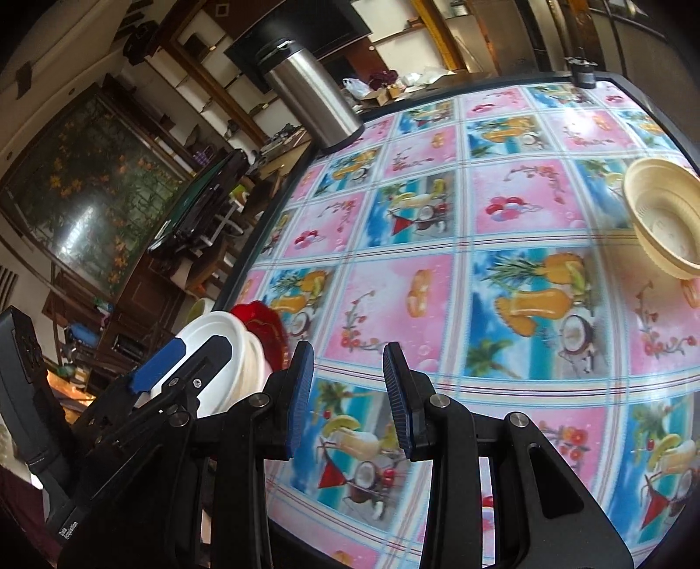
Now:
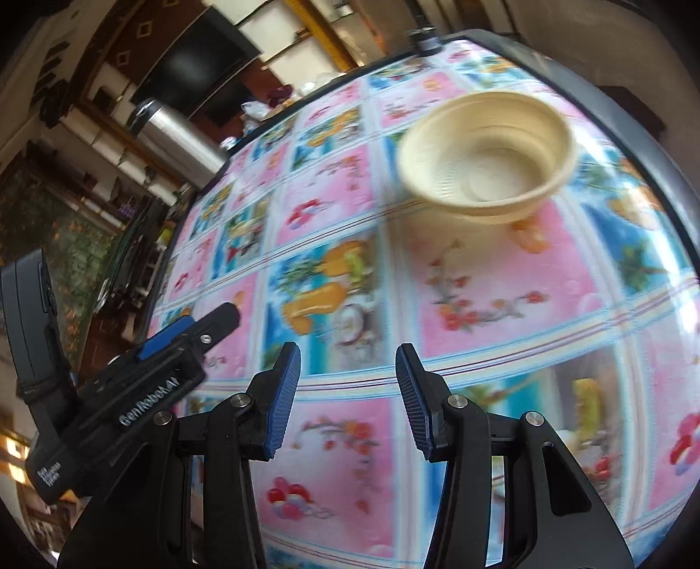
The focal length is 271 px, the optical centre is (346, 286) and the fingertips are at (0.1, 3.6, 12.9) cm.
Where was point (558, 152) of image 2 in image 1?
out of view
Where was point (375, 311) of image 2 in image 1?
[596, 327]
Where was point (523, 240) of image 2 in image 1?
[687, 296]
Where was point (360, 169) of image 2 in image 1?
[560, 184]
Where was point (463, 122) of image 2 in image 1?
[654, 179]
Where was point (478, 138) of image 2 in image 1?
[659, 196]
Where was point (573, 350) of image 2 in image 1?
out of view
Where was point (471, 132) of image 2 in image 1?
[658, 190]
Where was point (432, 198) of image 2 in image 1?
[654, 239]
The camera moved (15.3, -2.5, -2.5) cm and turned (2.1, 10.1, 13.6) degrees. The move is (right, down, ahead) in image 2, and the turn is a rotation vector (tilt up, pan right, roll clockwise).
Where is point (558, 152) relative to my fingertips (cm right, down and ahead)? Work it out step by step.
Match in image 1: out of view, so can't triangulate
Depth by eye ≈ 13.9 cm
Right of the camera ≈ 16.2 cm
Down from the camera ≈ -10.3 cm
Offset = (right, down, depth) - fingertips = (16.2, -10.3, 13.9) - (0.1, 3.6, 12.9) = (16.1, -13.9, 1.0) cm
Between the fingers? no
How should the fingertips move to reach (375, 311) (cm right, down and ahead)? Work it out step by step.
Match in image 1: (596, 327)
Lens distortion: too large to triangulate
Depth by eye ≈ 20.1 cm
Right of the camera = (x - centre x) × depth / focal length = (375 - 346) × 20.1 / 271 = 2.2 cm
Down from the camera = (y - centre y) × depth / focal length = (311 - 286) × 20.1 / 271 = 1.9 cm
Offset = (right, down, depth) - fingertips = (2.2, 1.9, 20.1) - (0.1, 3.6, 12.9) = (2.1, -1.7, 7.2) cm
Between the fingers? no
